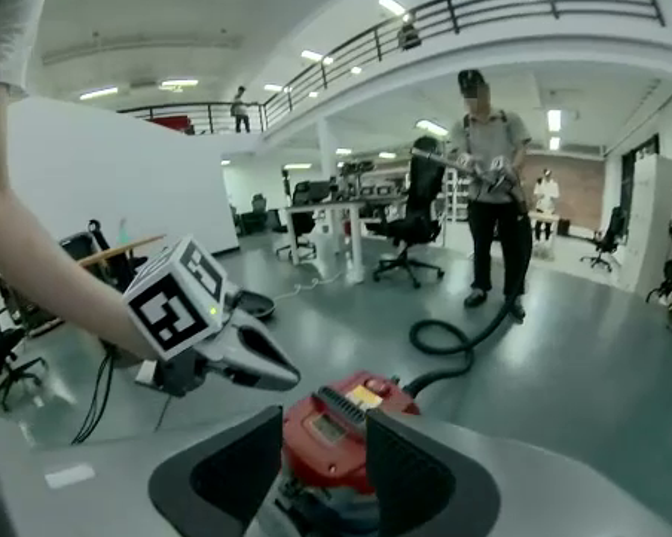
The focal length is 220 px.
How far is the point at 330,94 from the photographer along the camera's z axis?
3324 mm

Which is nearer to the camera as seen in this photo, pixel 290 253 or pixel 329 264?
pixel 329 264

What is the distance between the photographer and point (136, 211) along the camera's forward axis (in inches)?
93.52

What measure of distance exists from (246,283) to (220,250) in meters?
1.970

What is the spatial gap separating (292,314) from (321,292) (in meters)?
0.406

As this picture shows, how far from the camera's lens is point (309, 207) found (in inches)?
85.45

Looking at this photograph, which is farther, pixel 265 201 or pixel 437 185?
pixel 265 201

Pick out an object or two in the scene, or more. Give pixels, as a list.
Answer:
- vacuum cleaner (338,439)

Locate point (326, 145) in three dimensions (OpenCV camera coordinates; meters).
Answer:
(-0.164, -2.276, 3.940)

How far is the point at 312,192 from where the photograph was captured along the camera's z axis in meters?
2.375

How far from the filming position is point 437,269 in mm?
1978

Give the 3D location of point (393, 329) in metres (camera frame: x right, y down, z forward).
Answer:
(0.342, 0.356, 1.272)

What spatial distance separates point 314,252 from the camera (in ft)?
10.882

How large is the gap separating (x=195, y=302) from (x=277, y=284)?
206.0cm

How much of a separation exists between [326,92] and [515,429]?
180.38 inches

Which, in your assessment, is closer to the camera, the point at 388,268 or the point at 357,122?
the point at 388,268

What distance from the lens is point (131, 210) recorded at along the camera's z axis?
7.581 feet

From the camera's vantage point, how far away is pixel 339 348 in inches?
45.18
